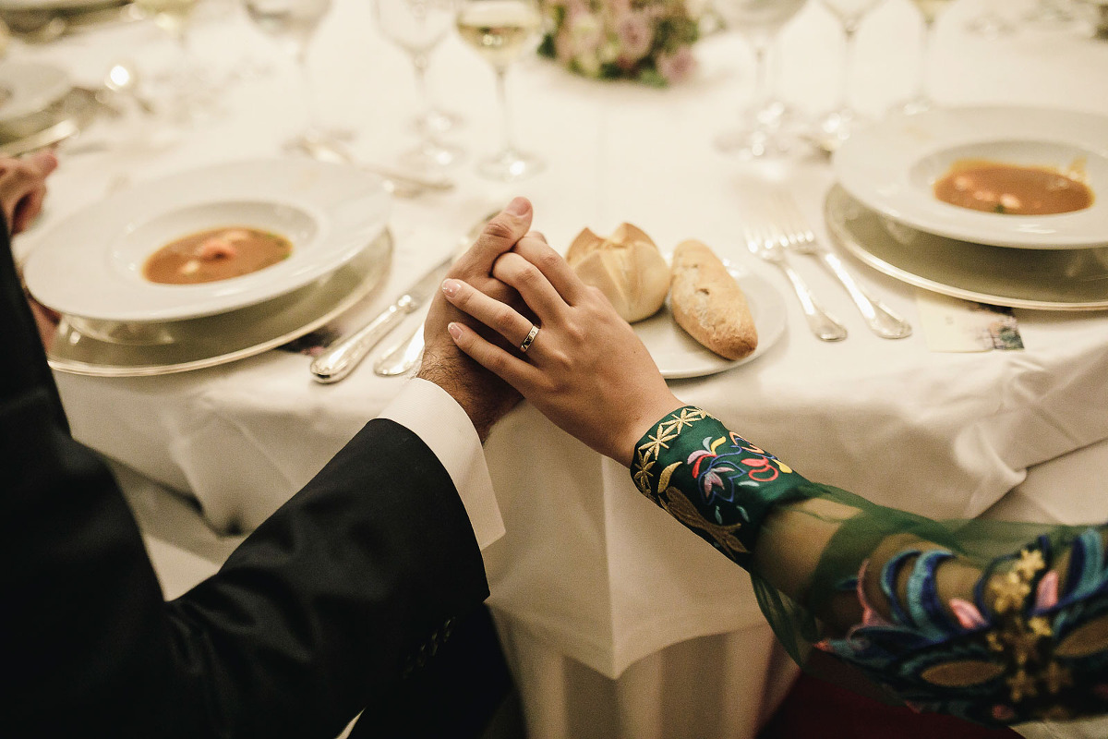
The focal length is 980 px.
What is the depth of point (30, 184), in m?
0.953
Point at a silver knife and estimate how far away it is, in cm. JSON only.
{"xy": [415, 342], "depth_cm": 74.6}
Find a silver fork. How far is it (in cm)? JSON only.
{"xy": [838, 270], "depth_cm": 78.6}
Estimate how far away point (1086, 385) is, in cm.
69.8
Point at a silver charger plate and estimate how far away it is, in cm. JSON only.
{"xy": [220, 328], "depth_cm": 77.8}
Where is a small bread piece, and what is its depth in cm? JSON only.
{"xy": [710, 303], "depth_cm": 69.0}
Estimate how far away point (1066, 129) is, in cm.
87.9
